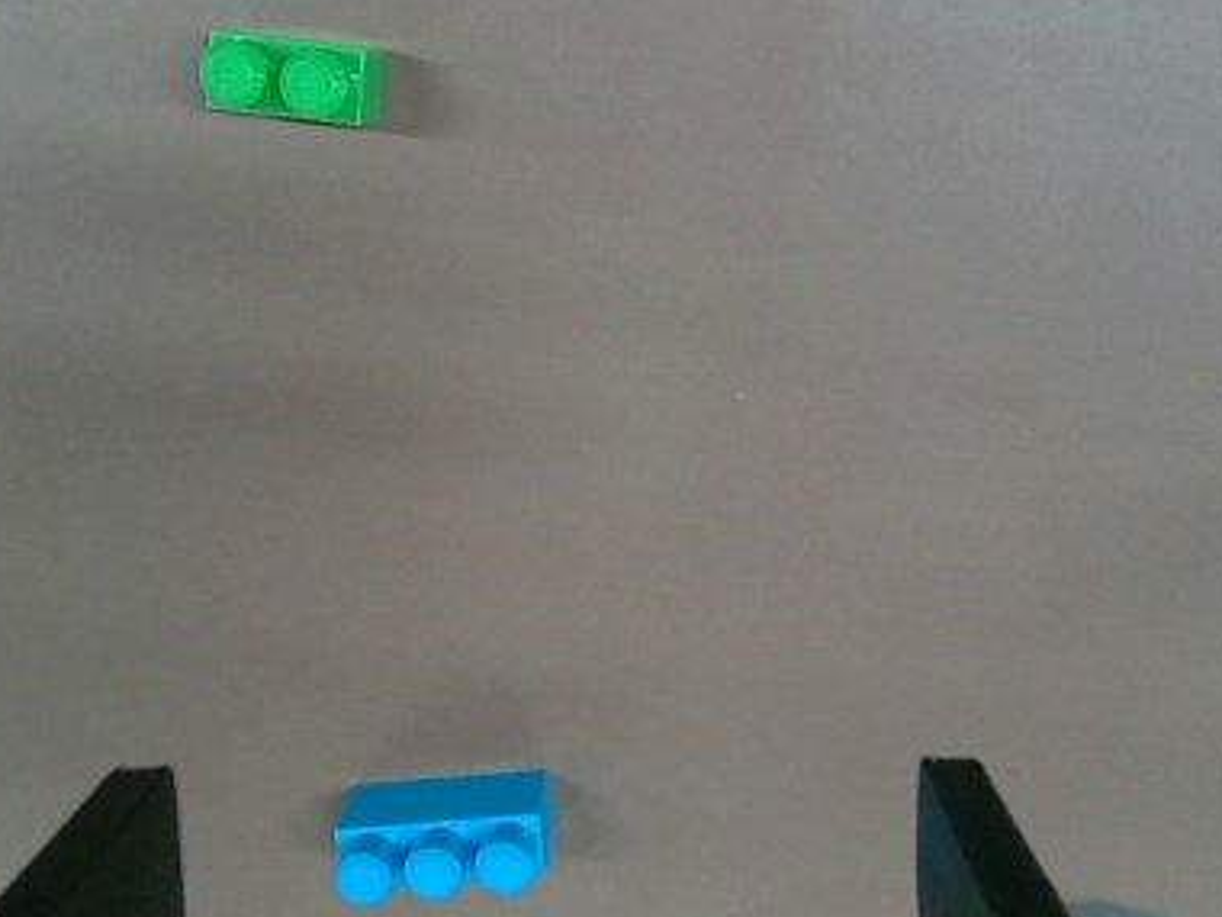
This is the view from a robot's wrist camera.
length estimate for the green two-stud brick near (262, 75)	6.9 cm
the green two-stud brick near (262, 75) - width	3.0 cm
